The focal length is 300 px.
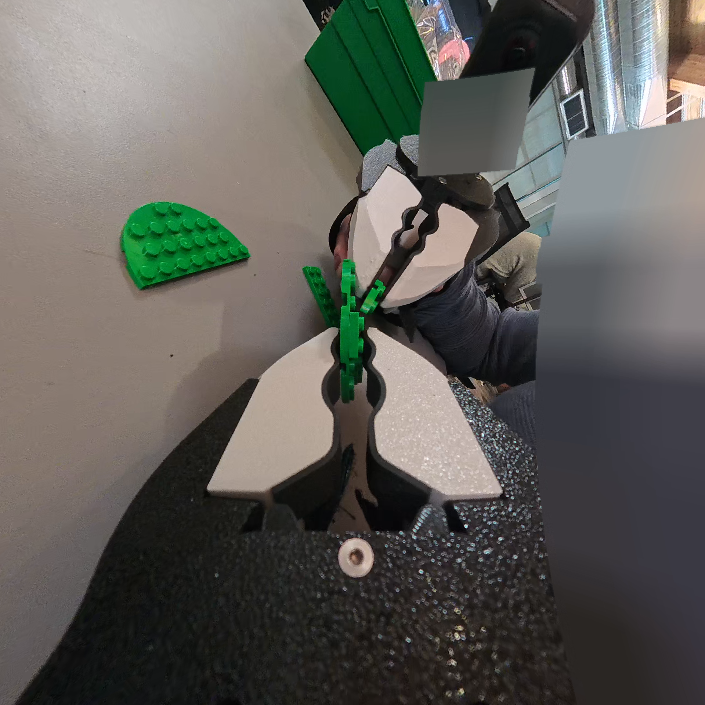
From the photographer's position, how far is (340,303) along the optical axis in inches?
9.03

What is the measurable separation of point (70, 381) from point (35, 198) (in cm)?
6.1

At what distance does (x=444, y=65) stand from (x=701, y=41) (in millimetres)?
5527

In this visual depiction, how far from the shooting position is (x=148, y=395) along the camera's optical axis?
0.325 ft

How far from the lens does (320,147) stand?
32.1cm

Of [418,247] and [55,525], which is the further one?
[418,247]

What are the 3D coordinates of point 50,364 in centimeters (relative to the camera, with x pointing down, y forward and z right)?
(0.3, 8.2, -8.4)

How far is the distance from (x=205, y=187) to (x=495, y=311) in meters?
0.352

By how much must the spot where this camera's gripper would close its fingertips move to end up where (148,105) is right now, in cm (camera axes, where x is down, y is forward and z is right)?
(-11.2, 0.1, -10.0)

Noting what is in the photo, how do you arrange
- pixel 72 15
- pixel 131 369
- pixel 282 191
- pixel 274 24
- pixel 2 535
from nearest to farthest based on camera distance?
pixel 2 535 < pixel 131 369 < pixel 72 15 < pixel 282 191 < pixel 274 24

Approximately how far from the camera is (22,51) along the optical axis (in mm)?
106

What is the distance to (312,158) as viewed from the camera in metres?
0.293

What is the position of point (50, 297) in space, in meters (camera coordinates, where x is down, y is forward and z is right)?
(-0.016, 0.088, -0.089)

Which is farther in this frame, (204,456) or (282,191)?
(282,191)

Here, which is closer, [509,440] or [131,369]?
[509,440]

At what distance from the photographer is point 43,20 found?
11.7 cm

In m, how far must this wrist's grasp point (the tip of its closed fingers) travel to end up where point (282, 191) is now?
0.145

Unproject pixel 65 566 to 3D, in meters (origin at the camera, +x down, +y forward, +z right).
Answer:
(0.051, 0.071, -0.069)

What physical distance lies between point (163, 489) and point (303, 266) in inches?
6.71

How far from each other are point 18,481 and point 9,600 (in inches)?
0.95

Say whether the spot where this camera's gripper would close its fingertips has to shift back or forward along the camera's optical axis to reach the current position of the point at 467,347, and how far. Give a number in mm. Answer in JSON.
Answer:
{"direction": "forward", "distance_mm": 222}

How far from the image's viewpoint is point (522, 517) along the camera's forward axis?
5.9 centimetres

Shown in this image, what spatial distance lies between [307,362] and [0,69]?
0.463 ft

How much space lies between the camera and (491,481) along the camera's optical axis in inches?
2.59

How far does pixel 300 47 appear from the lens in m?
0.402

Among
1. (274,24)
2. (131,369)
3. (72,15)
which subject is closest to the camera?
(131,369)

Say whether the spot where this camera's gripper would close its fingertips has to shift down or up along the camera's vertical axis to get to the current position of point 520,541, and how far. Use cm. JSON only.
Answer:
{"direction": "down", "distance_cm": 4.5}
